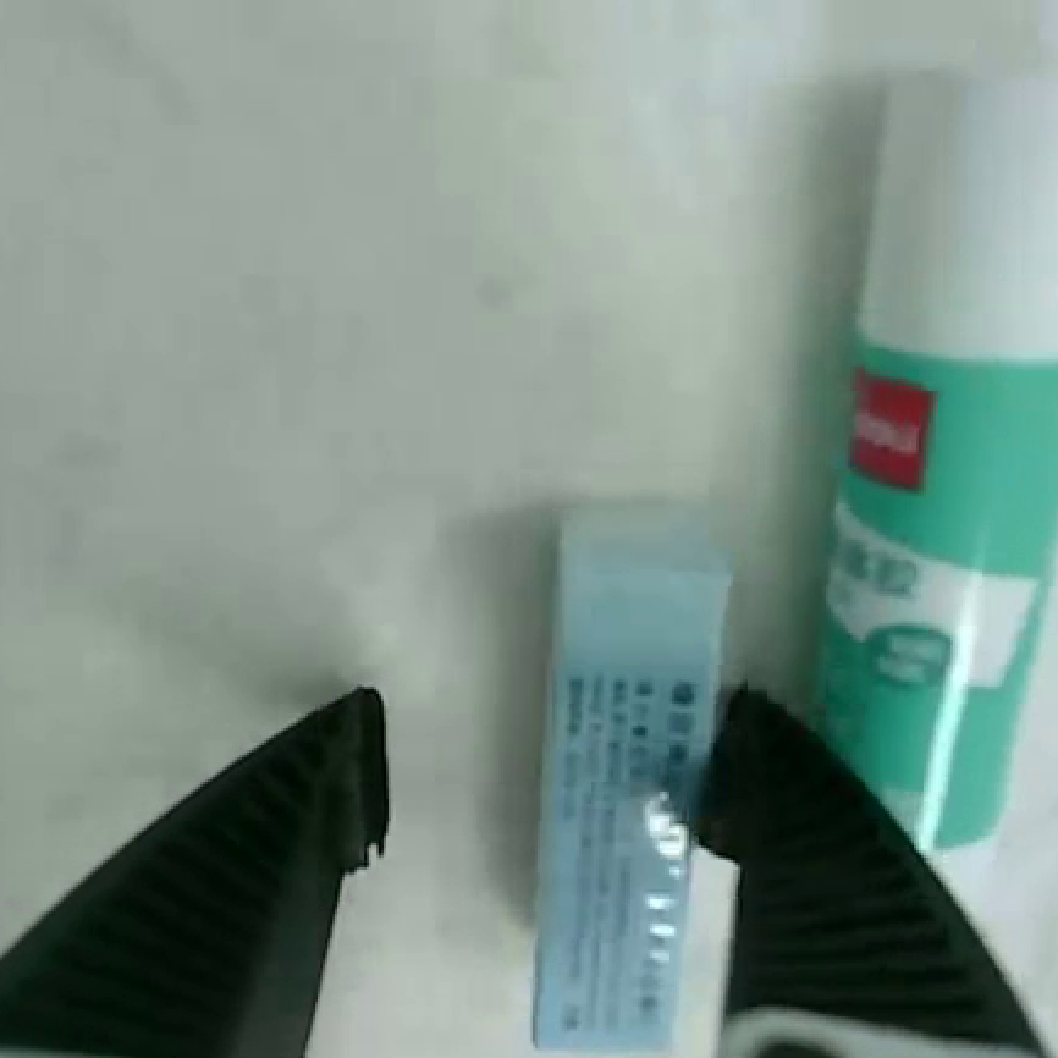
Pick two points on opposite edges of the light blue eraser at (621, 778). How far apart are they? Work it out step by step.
Real size ≈ 1.9 cm
Endpoints: (544, 773), (698, 784)
Apparent size = √((698 - 544)² + (784 - 773)²) = 154 px
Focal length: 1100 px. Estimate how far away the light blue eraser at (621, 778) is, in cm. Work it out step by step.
Distance from the camera = focal length · real size / apparent size = 1100 · 1.9 / 154 = 13.6 cm
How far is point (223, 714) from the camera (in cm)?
16.3
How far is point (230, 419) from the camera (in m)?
0.146
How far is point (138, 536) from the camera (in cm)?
15.4
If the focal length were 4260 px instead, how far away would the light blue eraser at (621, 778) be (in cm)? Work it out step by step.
Distance from the camera = focal length · real size / apparent size = 4260 · 1.9 / 154 = 52.6 cm
